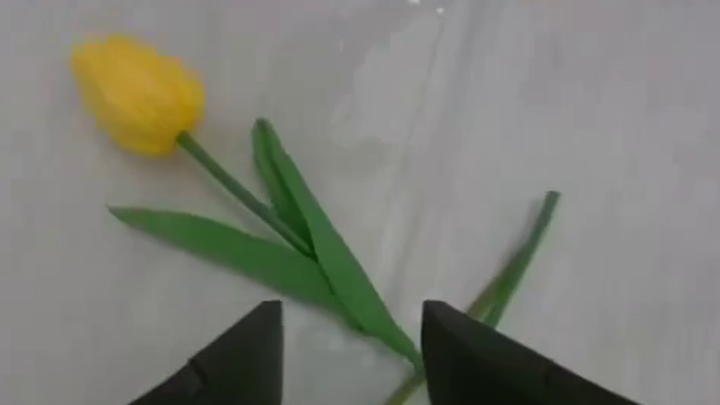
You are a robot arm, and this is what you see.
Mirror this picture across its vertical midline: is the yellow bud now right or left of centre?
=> right
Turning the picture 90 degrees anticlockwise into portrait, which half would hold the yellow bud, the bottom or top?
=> bottom
